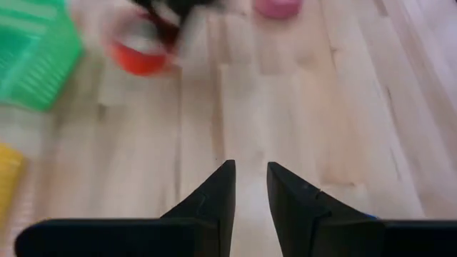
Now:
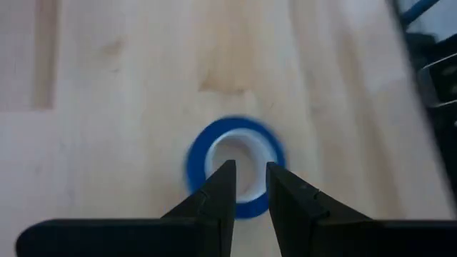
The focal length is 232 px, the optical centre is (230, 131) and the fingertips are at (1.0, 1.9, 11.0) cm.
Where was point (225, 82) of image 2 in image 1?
[340, 174]
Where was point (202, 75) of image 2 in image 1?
[321, 169]
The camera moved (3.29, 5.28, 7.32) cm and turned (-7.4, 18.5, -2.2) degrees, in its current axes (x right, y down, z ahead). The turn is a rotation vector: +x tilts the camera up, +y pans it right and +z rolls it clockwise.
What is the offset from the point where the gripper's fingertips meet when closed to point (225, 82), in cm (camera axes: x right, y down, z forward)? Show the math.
Match in image 1: (340, 174)
Lens distortion: small
Without the rotation = (340, 174) rotated by (7.4, -18.5, 2.2) degrees = (256, 143)
Parallax in y = 143 − 82 = 61 px
Pixels from centre = 143 − 131 = 12 px
Depth = (focal length × move down − pixels from centre × move ahead) ÷ parallax = (232 × 5.28 − 12 × 7.32) ÷ 61 = (1224.96 − 87.84) ÷ 61 = 1137.12 ÷ 61 = 18.6 cm
Right of the camera = (x − centre x) × depth ÷ focal length = (225 − 230) × 18.6 ÷ 232 = -0.4 cm
Down from the camera = (y − centre y) × depth ÷ focal length = (82 − 131) × 18.6 ÷ 232 = -3.9 cm
Offset = (right, down, depth) − fingertips = (-0.4, -3.9, 18.6) − (1.0, 1.9, 11.0) = (-1.4, -5.8, 7.6) cm
Would closing now pinch that exact spot? no
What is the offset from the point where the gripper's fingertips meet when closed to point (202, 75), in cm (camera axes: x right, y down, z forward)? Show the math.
Match in image 1: (321, 169)
Lens distortion: small
Without the rotation = (321, 169) rotated by (7.4, -18.5, 2.2) degrees = (240, 139)
Parallax in y = 139 − 75 = 64 px
Pixels from centre = 139 − 131 = 8 px
Depth = (focal length × move down − pixels from centre × move ahead) ÷ parallax = (232 × 5.28 − 8 × 7.32) ÷ 64 = (1224.96 − 58.56) ÷ 64 = 1166.4 ÷ 64 = 18.2 cm
Right of the camera = (x − centre x) × depth ÷ focal length = (202 − 230) × 18.2 ÷ 232 = -2.2 cm
Down from the camera = (y − centre y) × depth ÷ focal length = (75 − 131) × 18.2 ÷ 232 = -4.4 cm
Offset = (right, down, depth) − fingertips = (-2.2, -4.4, 18.2) − (1.0, 1.9, 11.0) = (-3.2, -6.3, 7.2) cm
Would closing now pinch that exact spot? no
